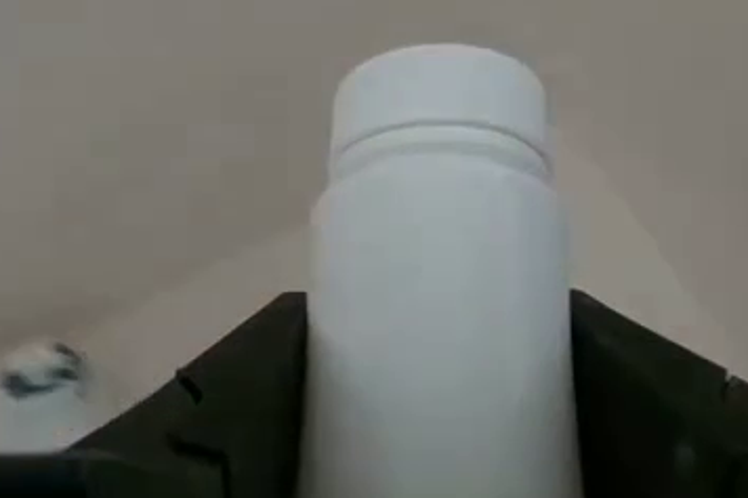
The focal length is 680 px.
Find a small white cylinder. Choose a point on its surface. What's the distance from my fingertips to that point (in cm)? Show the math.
Where the fingertips would meet: pixel (424, 318), depth ~ 10.9 cm
Small white cylinder: pixel (442, 492), depth ~ 7.8 cm
Ahead = object depth - fingertip depth = 7.8 - 10.9 = -3.1 cm
Right of the fingertips ~ -0.1 cm
Down from the fingertips ~ 1.5 cm
Total distance = sqrt(ahead**2 + right**2 + down**2) = sqrt((-3.1)**2 + (-0.1)**2 + 1.5**2) = 3.4 cm
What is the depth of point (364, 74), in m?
0.106
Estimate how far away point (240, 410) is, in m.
0.067
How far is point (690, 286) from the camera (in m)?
0.234
